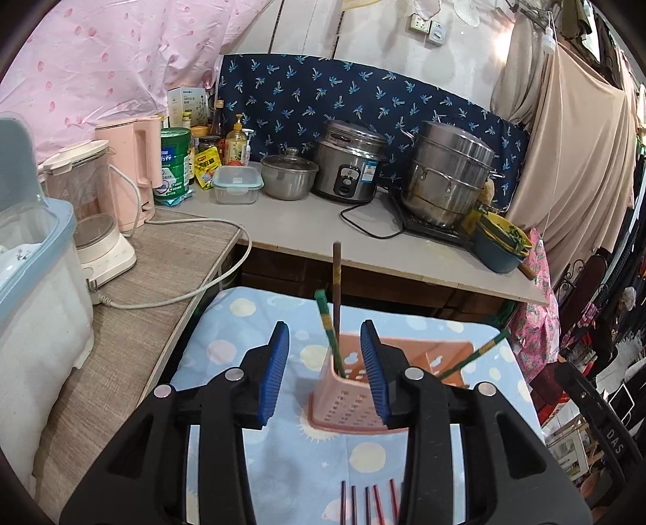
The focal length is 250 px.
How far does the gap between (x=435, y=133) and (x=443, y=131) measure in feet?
0.094

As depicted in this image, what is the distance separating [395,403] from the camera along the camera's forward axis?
68 millimetres

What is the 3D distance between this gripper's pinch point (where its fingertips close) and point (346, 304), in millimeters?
692

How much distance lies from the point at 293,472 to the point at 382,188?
110.2cm

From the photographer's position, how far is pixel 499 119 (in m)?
0.793

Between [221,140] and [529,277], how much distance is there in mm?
1297

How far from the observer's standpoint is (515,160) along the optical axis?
83.4 cm

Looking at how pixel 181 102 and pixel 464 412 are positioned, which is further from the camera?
pixel 181 102

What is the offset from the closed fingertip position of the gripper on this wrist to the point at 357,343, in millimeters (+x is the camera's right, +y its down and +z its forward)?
(37, 55, 130)

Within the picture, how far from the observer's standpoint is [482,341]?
470 millimetres

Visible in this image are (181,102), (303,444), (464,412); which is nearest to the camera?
(464,412)

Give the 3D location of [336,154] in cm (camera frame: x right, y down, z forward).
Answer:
(3.9, -34.0, 73.4)

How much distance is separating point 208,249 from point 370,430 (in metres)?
0.418

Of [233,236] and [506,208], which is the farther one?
[506,208]

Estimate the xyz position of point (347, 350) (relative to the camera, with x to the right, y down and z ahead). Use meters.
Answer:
(0.026, 0.100, 0.266)

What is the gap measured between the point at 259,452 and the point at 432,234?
2.473ft

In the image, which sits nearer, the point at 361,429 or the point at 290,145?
the point at 361,429

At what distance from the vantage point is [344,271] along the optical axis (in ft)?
2.280

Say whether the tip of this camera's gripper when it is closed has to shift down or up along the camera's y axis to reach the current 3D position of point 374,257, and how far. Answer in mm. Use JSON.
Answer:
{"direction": "up", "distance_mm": 45}

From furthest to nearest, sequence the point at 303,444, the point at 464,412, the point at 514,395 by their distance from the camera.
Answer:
1. the point at 514,395
2. the point at 303,444
3. the point at 464,412

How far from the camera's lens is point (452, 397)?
6.7 cm

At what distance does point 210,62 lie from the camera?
660mm

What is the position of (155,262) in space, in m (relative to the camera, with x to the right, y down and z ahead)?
(-0.308, 0.001, 0.379)

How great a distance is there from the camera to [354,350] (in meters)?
0.267

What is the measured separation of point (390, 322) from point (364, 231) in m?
0.298

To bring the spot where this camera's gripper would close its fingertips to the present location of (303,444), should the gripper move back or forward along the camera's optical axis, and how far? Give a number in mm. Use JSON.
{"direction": "forward", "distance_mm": 128}

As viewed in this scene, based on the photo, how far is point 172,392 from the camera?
0.063 metres
